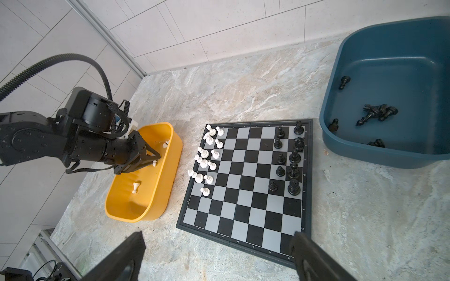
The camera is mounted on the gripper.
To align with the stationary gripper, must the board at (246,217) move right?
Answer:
no
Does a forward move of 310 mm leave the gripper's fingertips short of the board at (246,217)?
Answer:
no
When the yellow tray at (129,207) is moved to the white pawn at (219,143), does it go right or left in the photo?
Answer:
right
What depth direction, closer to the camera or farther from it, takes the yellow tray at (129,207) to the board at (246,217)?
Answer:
closer
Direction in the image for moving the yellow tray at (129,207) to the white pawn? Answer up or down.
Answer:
up
